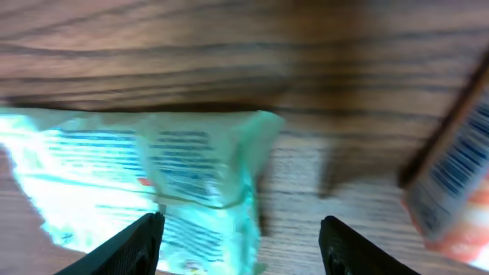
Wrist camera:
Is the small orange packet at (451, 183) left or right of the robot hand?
right
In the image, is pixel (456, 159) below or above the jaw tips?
above
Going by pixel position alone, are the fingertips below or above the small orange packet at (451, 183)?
below
